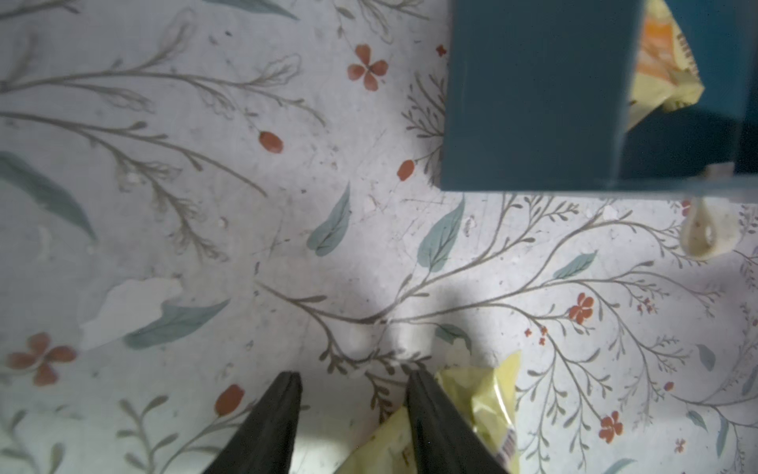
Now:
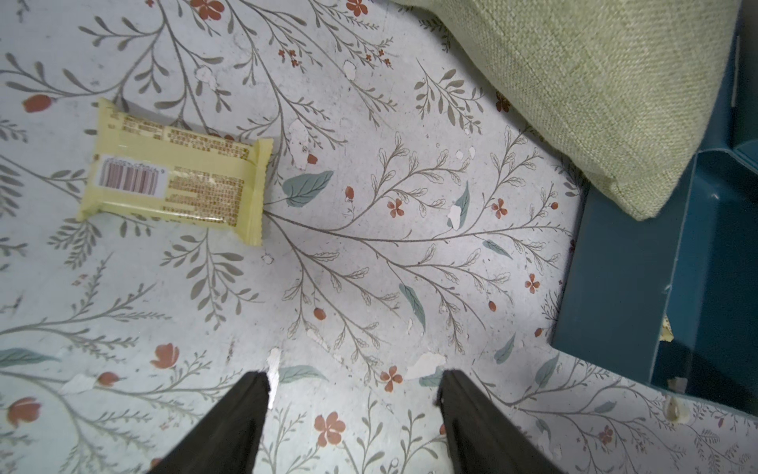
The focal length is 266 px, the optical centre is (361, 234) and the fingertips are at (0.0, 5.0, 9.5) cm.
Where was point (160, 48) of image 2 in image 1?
out of view
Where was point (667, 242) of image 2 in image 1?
out of view
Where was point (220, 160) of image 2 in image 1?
out of view
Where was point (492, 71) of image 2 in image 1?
out of view
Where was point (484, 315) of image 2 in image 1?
[256, 167]
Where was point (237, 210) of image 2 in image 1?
out of view
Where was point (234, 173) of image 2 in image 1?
out of view
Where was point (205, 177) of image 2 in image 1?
out of view
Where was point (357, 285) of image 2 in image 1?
out of view
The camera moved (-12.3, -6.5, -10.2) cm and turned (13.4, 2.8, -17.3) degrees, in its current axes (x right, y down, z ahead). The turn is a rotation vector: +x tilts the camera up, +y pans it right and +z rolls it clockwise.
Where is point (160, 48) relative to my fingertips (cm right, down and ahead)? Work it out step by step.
Same point in image 1: out of view, so can't triangulate
Depth by eye ≈ 13.8 cm
Right of the camera ≈ -10.4 cm
Down from the camera ≈ -9.1 cm
From the fingertips = (right, down, depth) - fingertips = (-10.4, -9.1, 13.8) - (0.0, 5.0, 9.5) = (-10.4, -14.1, 4.3) cm
Would the fingertips close on that exact spot? no
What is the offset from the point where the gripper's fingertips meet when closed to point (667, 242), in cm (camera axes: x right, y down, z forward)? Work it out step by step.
Same point in image 1: out of view, so can't triangulate
Depth by eye ≈ 16.2 cm
Right of the camera ≈ 18.8 cm
Down from the camera ≈ 0.4 cm
From the fingertips = (right, down, depth) - fingertips = (18.8, 0.4, 16.2) - (0.0, 5.0, 9.5) = (18.8, -4.6, 6.7) cm
Would the fingertips close on that exact spot? no
